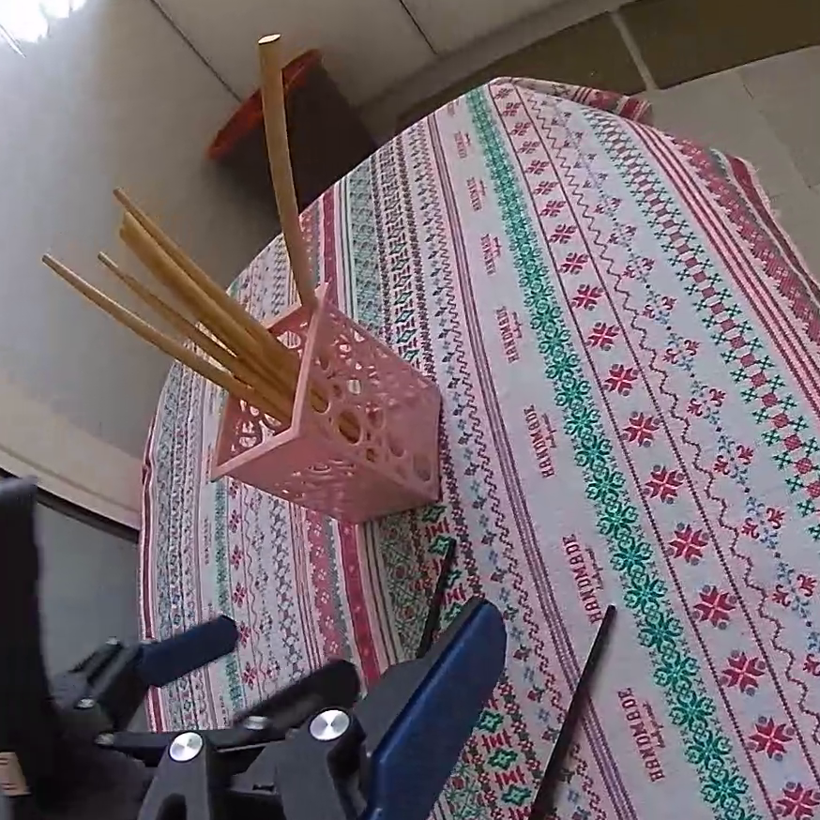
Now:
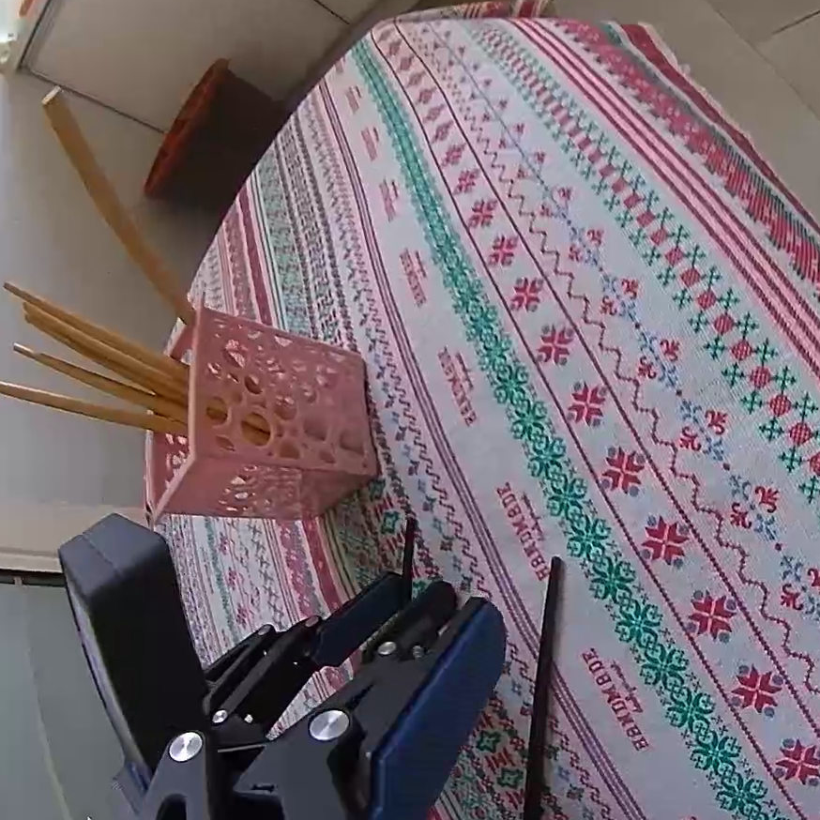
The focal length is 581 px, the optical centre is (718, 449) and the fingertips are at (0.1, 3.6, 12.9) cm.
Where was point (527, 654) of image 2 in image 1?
[564, 686]
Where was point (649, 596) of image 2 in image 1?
[691, 650]
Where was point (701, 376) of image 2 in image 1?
[768, 480]
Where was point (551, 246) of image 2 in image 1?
[649, 344]
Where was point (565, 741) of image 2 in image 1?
[582, 767]
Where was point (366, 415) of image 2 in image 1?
[437, 444]
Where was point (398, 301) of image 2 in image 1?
[488, 351]
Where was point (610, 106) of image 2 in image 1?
[717, 235]
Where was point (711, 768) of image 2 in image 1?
[718, 802]
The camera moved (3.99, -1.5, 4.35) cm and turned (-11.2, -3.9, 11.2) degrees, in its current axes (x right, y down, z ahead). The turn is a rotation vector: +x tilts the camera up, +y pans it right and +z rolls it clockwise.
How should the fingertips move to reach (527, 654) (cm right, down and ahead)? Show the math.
In image 1: (564, 686)
Lens distortion: large, but it has little effect on this depth
Corrected for the turn = (564, 686) rotated by (11.2, 3.9, -11.2) degrees = (648, 580)
Shift in x = 648 - 527 = 121 px
Pixels from centre = 648 - 718 = -70 px
Depth = (focal length * move right - pixels from centre * move ahead) / shift = (581 * 3.99 - (-70) * 4.35) / 121 = (2318.19 - (-304.5)) / 121 = 2622.69 / 121 = 21.7 cm
Right of the camera ~ -7.8 cm
Down from the camera ~ 8.4 cm
From the fingertips = (right, down, depth) - fingertips = (-7.8, 8.4, 21.7) - (0.1, 3.6, 12.9) = (-7.9, 4.8, 8.8) cm
If I closed now, would that point be between the fingertips? no
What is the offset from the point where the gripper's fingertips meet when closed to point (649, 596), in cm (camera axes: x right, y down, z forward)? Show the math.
In image 1: (691, 650)
Lens distortion: small
Corrected for the turn = (691, 650) rotated by (11.2, 3.9, -11.2) degrees = (758, 528)
Shift in x = 758 - 649 = 109 px
Pixels from centre = 758 - 718 = 40 px
Depth = (focal length * move right - pixels from centre * move ahead) / shift = (581 * 3.99 - 40 * 4.35) / 109 = (2318.19 - 174) / 109 = 2144.19 / 109 = 19.7 cm
Right of the camera = (x - centre x) * depth / focal length = (649 - 718) * 19.7 / 581 = -2.3 cm
Down from the camera = (y - centre y) * depth / focal length = (596 - 449) * 19.7 / 581 = 5.0 cm
From the fingertips = (right, down, depth) - fingertips = (-2.3, 5.0, 19.7) - (0.1, 3.6, 12.9) = (-2.4, 1.4, 6.8) cm
If I closed now, would that point be between the fingertips? no
